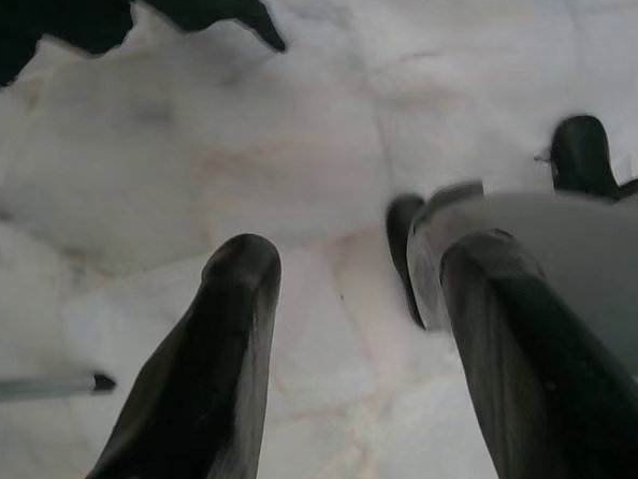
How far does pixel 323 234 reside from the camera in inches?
23.58

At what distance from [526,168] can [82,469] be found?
0.89 metres

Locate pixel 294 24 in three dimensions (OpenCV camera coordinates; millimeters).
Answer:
(-32, -283, 558)

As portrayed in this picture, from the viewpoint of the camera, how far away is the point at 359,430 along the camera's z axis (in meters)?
0.65

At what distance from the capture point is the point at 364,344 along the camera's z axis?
620mm

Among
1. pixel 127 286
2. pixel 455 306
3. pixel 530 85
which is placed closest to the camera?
pixel 455 306

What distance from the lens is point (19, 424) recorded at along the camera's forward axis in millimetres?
767

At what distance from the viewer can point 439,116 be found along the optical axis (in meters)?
0.56

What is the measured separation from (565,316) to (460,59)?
0.56 m

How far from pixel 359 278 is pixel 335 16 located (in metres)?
0.35

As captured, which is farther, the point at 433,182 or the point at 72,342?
the point at 72,342

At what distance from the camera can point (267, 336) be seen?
9.0 centimetres

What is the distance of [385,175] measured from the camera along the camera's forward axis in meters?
0.58

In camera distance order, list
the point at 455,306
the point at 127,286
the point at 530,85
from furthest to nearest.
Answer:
the point at 127,286, the point at 530,85, the point at 455,306

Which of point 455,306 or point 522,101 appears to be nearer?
point 455,306

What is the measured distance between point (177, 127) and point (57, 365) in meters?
0.44

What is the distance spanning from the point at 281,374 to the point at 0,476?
2.008 feet

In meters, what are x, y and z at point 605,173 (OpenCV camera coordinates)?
(0.366, -0.084, 0.535)

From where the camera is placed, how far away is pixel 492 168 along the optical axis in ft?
1.85

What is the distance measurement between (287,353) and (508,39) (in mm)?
523

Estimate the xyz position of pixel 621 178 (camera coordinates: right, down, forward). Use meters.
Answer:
(0.399, -0.080, 0.552)

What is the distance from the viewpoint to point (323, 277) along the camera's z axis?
609 mm
